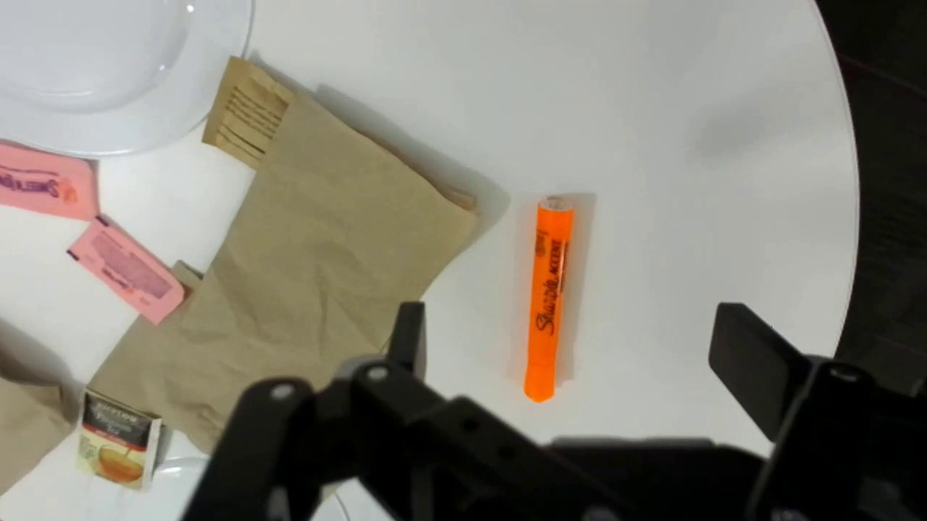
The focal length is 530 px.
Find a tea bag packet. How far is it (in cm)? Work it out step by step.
Location: (120, 441)
Edge pixels: (81, 427), (157, 458)
Size in the image = √((157 - 81)² + (458 - 427)²) = 82 px
Actual size ≈ 5.1 cm
Distance from the camera = focal length × actual size / size in the image = 530 × 5.1 / 82 = 33.0 cm
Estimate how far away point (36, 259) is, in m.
0.29
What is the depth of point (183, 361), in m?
0.32
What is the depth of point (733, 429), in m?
0.33
